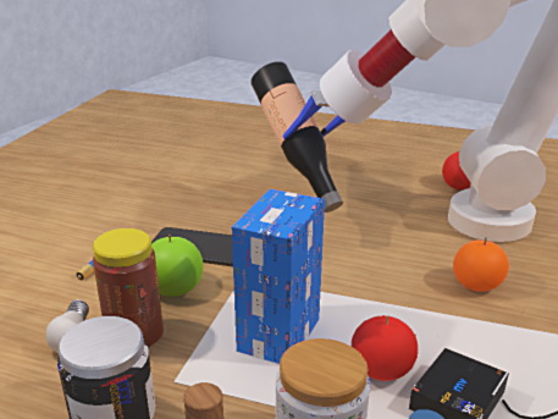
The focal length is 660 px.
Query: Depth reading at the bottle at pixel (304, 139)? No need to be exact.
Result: 936 millimetres
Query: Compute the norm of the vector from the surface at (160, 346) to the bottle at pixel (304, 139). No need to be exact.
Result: 354 millimetres
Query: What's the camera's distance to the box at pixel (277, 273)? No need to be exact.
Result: 688 millimetres
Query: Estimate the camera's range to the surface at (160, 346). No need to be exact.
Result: 773 millimetres
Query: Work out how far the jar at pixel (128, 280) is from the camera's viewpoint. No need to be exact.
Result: 712 millimetres
